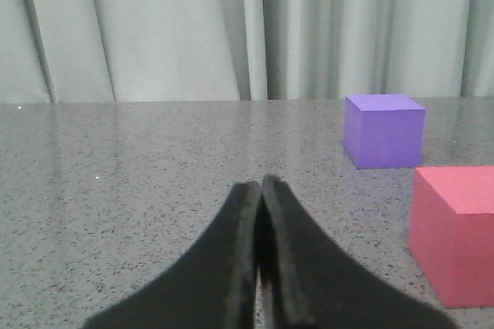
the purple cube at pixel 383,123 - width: 80 mm.
